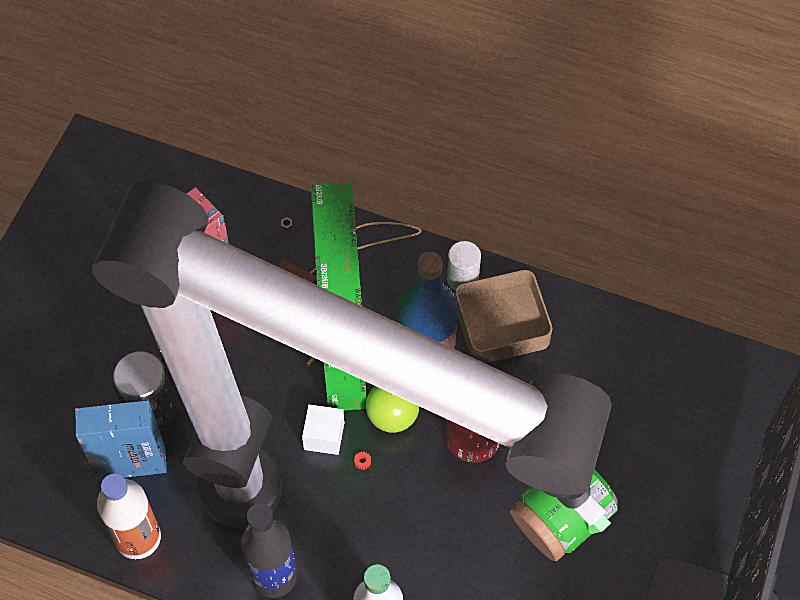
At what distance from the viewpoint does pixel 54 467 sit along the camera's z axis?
2.055 metres

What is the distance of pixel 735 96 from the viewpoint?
3.329 metres

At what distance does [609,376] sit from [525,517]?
46.3 cm

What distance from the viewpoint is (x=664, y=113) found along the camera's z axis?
330.8 centimetres

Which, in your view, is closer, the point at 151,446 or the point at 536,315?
the point at 151,446

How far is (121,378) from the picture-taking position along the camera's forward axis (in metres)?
1.977

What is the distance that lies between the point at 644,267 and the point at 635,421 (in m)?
1.085

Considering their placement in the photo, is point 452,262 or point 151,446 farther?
point 452,262

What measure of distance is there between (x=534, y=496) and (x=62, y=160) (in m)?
0.970

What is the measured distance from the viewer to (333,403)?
2070 mm

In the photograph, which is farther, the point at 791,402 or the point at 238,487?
the point at 238,487

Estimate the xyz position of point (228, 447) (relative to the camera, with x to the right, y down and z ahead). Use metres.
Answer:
(-0.206, 0.177, 1.831)

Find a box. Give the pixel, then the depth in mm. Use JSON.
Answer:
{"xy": [121, 439], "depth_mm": 1934}

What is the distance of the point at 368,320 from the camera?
4.813 feet

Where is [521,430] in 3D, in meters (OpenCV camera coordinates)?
(0.117, 0.126, 1.472)

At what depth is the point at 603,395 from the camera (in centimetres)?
149.5

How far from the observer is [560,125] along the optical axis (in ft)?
10.805

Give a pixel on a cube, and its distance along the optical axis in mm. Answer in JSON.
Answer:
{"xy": [323, 429], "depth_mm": 2030}

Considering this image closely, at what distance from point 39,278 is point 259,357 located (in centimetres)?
34.5
